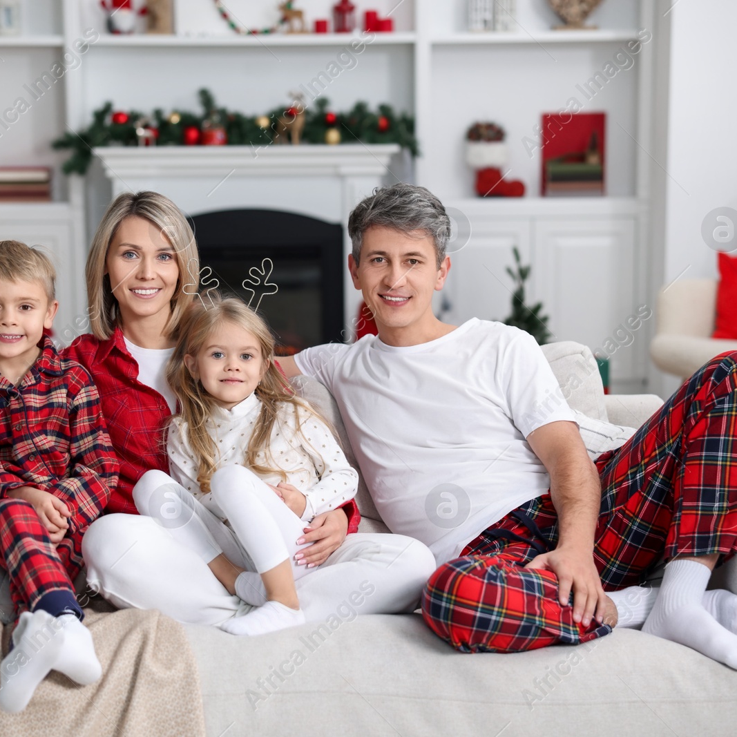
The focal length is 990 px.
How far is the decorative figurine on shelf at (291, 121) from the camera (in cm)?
428.9
